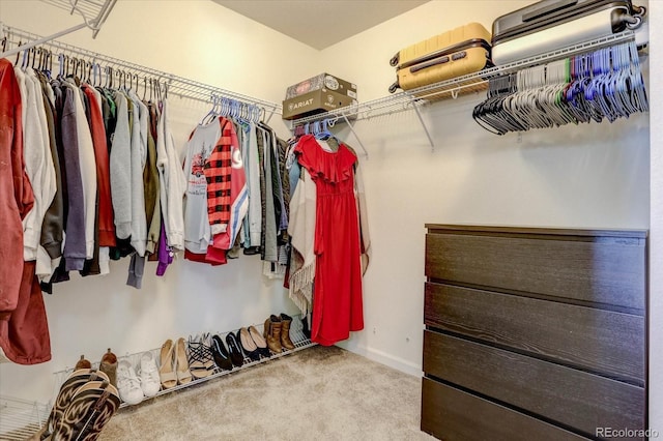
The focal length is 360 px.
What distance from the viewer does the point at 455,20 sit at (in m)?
2.16

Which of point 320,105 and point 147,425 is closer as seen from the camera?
point 147,425

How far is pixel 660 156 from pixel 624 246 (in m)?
0.32

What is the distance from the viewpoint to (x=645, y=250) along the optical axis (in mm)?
1168

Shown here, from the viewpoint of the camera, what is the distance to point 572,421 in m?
1.28

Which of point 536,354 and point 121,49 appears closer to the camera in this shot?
point 536,354

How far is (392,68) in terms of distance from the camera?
2.50 meters

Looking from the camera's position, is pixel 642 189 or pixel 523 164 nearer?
pixel 642 189

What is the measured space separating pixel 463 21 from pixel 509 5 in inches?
10.1

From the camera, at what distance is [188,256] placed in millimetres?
2115

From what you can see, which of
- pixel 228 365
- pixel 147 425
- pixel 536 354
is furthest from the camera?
pixel 228 365

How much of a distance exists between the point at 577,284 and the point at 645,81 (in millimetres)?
943

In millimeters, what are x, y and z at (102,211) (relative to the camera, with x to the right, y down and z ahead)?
(-1004, -39, 1558)

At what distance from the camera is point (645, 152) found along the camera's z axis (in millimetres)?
1538

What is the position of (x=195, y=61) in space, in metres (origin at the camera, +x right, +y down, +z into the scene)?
(-0.88, -1.03, 2.31)

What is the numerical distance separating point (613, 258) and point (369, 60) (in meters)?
2.06

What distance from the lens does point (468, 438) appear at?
1541 millimetres

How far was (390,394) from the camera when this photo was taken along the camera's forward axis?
81.3 inches

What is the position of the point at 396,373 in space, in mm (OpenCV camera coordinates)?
(429, 1011, 2355)

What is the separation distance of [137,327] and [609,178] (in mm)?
2604

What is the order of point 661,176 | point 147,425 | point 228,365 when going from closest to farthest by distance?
point 661,176 → point 147,425 → point 228,365

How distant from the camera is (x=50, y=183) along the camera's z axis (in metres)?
1.37

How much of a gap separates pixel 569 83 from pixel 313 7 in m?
1.72
